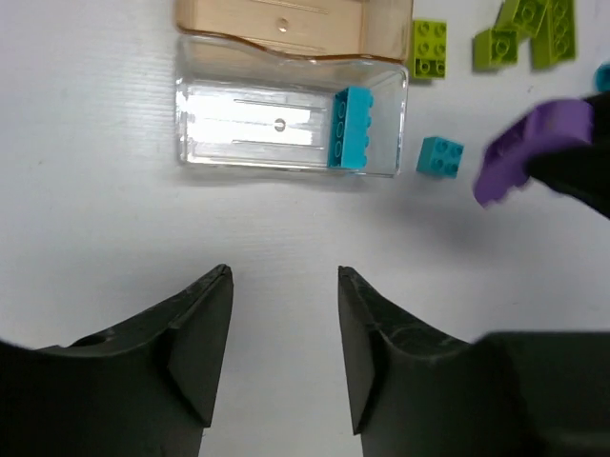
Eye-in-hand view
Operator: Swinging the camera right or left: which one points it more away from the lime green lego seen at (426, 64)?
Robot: Left
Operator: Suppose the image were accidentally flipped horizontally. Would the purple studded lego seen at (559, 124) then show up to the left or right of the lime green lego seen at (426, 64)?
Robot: Left
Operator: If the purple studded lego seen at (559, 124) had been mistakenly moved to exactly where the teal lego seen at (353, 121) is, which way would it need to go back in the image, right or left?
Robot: Right
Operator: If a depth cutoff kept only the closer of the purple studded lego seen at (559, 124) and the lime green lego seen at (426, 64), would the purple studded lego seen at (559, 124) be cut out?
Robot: No
